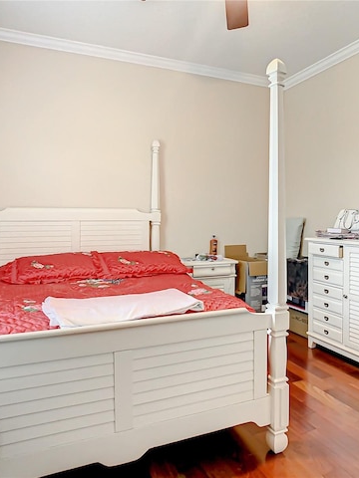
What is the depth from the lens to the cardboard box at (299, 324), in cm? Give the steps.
Opposite edges: (298, 310), (299, 335)
Actual size across the line of sight ≈ 25.8 cm
Apparent size = √((299 - 298)² + (335 - 310)²) = 25 px
Focal length ≈ 370 px
Depth = focal length × actual size / apparent size = 370 × 25.8 / 25 = 381.8 cm
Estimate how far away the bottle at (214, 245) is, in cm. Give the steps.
Opposite edges: (214, 235), (213, 256)
Actual size across the line of sight ≈ 22.6 cm
Apparent size = √((214 - 213)² + (256 - 235)²) = 21 px
Depth = focal length × actual size / apparent size = 370 × 22.6 / 21 = 398.2 cm
